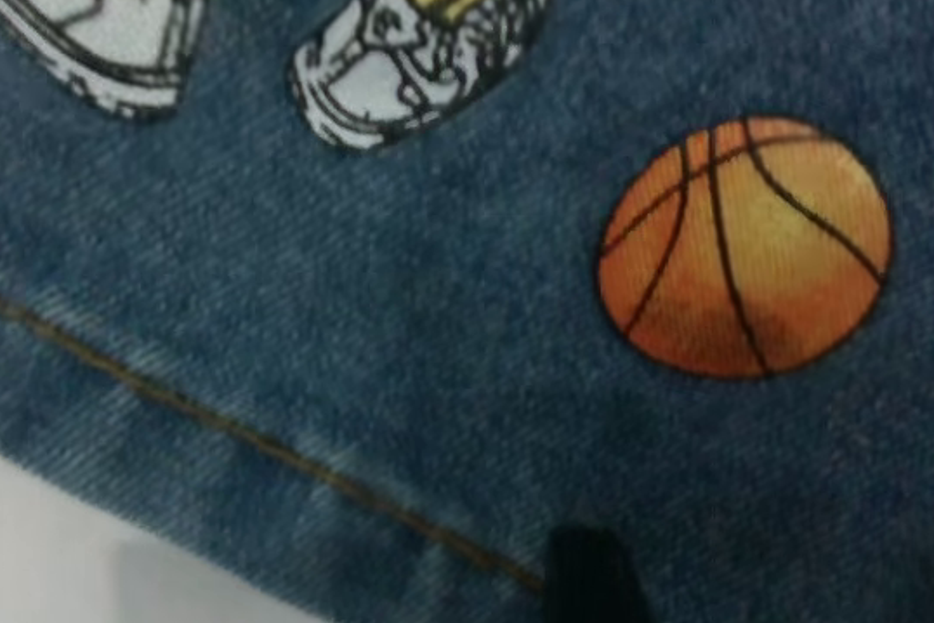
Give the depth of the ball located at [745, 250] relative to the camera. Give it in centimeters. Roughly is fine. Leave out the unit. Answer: 11
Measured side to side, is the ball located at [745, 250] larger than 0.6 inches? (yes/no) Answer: yes
